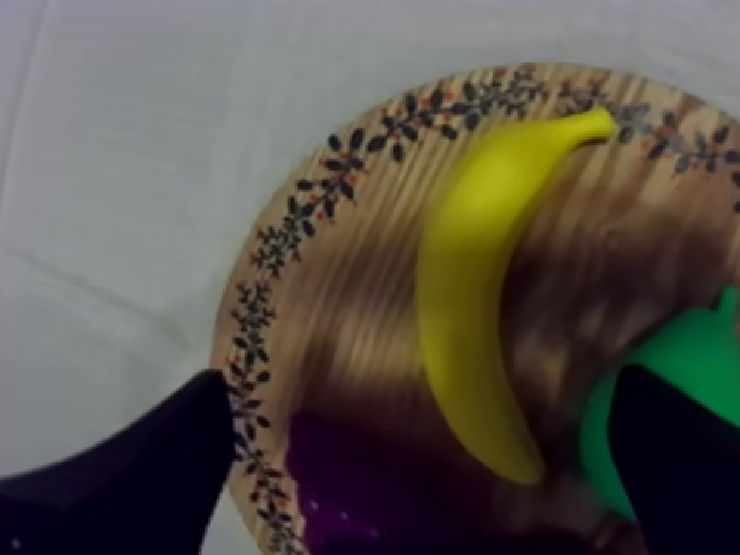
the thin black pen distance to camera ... not in the image
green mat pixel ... can't see any green mat
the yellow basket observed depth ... yellow basket not visible
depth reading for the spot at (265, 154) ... 28cm
